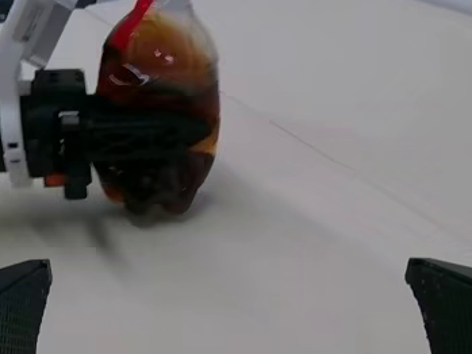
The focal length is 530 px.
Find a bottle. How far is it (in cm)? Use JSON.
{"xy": [160, 60], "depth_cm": 28.3}
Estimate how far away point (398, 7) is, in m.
0.67
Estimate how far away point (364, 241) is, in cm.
32.4
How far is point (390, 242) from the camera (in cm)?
32.3
